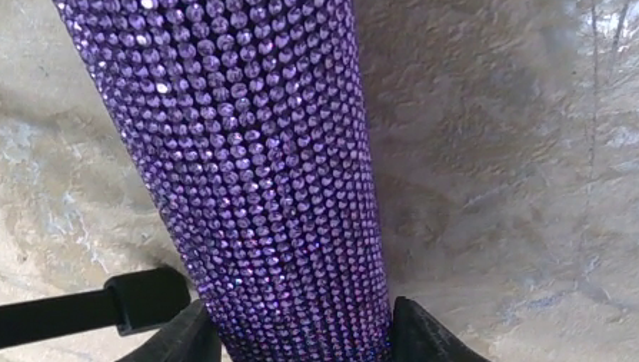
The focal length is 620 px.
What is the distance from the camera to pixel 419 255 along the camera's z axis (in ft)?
0.491

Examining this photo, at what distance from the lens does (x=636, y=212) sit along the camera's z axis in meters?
0.129

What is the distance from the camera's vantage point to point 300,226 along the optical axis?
0.101m

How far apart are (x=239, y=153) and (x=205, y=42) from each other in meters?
0.018

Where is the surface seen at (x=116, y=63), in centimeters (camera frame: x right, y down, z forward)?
(-2.7, -1.5, 8.3)

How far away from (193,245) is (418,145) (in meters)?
0.051

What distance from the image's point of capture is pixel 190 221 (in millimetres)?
101

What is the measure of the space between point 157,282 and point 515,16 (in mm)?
110

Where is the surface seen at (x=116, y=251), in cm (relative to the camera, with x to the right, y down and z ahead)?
(-5.7, 2.0, 17.3)

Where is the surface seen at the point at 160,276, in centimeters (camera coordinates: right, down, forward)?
(-4.3, 2.6, 16.6)

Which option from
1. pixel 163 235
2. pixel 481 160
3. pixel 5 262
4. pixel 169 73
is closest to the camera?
pixel 169 73

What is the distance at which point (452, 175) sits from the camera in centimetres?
13.2

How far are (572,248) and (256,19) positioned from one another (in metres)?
0.095

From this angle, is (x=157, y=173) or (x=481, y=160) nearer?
(x=157, y=173)

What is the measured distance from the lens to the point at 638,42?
0.351ft

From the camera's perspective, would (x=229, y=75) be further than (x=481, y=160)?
No

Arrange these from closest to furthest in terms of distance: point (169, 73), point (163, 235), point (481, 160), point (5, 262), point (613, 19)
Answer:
point (169, 73)
point (613, 19)
point (481, 160)
point (163, 235)
point (5, 262)

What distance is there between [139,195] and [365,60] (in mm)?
70

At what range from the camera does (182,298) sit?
0.168 metres

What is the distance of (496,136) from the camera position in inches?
4.89

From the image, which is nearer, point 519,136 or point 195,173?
point 195,173

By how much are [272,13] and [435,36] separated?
0.142 feet

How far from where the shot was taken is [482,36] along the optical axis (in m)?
0.112
